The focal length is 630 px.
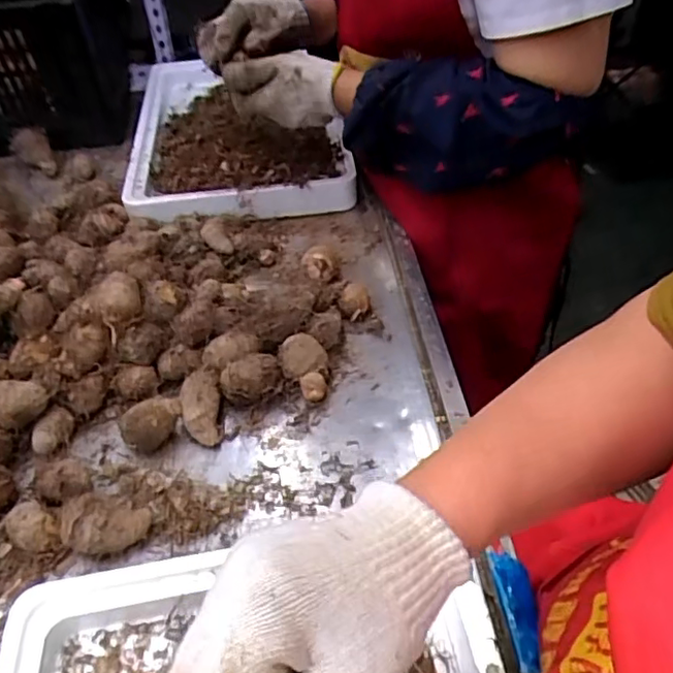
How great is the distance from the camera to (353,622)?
0.760ft

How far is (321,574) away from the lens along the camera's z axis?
23.5 centimetres

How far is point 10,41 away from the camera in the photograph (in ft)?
2.714

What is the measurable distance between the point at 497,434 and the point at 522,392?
3.8 cm

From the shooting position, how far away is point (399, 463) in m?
0.547

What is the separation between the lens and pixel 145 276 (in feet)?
2.122

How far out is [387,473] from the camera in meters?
0.544

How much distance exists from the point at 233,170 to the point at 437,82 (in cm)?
31.3

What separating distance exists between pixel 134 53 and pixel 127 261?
1.372m

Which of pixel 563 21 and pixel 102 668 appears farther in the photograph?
pixel 563 21

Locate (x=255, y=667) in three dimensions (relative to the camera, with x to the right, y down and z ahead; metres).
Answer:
(-0.028, 0.116, 0.218)

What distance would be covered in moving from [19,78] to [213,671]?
0.900 m

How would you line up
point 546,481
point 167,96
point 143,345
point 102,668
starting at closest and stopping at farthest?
point 546,481
point 102,668
point 143,345
point 167,96

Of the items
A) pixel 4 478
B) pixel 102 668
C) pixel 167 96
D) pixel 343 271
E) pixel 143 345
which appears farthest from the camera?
pixel 167 96

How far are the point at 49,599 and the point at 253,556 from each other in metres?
0.262

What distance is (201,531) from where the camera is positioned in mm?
505

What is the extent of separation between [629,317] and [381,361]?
309 mm

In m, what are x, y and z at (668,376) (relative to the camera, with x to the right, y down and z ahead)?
(0.167, 0.020, 0.317)

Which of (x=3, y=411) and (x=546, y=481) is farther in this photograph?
(x=3, y=411)

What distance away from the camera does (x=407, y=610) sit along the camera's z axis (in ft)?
0.796

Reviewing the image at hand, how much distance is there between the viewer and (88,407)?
58.6 cm

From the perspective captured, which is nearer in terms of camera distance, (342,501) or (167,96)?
(342,501)

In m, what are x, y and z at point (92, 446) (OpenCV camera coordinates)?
(-0.227, 0.102, 0.581)
